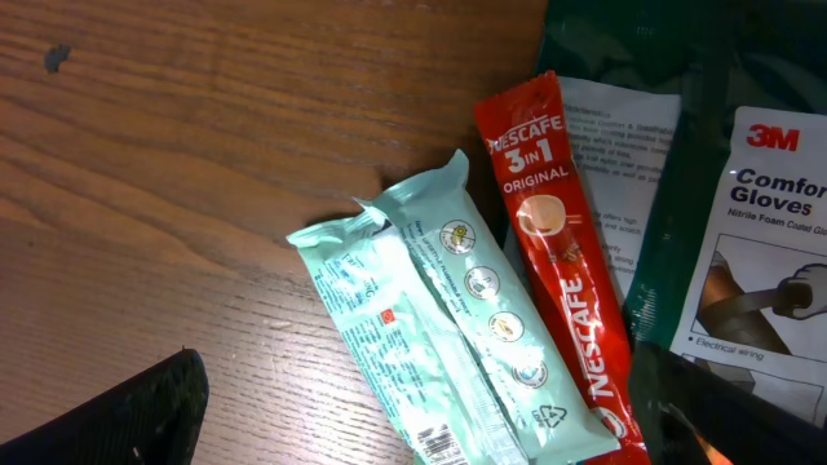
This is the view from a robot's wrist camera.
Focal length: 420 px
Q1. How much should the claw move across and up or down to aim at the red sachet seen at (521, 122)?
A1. Shift it 4.1 centimetres right and 4.3 centimetres up.

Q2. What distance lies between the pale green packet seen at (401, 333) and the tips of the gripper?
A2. Distance is 7.2 centimetres.

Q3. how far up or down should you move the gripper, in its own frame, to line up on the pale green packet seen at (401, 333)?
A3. You'd move 3.5 centimetres down.

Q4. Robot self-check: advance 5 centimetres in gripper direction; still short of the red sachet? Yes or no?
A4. yes

